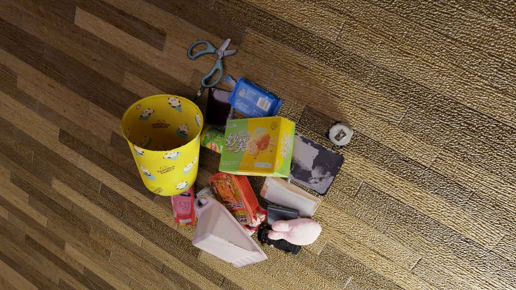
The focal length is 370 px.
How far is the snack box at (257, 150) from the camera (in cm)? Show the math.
Edges: (222, 147), (292, 147)
Actual size ≈ 19.7 cm
Size in the image = 292 - 222 = 70 px
Depth = focal length · actual size / size in the image = 370 · 19.7 / 70 = 104.1 cm
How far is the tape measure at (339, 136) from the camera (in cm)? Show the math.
Edges: (348, 124), (332, 143)
Actual size ≈ 7.0 cm
Size in the image = √((348 - 332)² + (143 - 124)²) = 25 px
Depth = focal length · actual size / size in the image = 370 · 7.0 / 25 = 103.6 cm
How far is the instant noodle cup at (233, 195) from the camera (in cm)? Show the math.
Edges: (224, 172), (249, 225)
Actual size ≈ 18.9 cm
Size in the image = √((249 - 224)² + (225 - 172)²) = 59 px
Depth = focal length · actual size / size in the image = 370 · 18.9 / 59 = 118.5 cm
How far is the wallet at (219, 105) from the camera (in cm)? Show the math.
Edges: (220, 89), (220, 127)
Actual size ≈ 12.3 cm
Size in the image = 127 - 89 = 38 px
Depth = focal length · actual size / size in the image = 370 · 12.3 / 38 = 119.8 cm
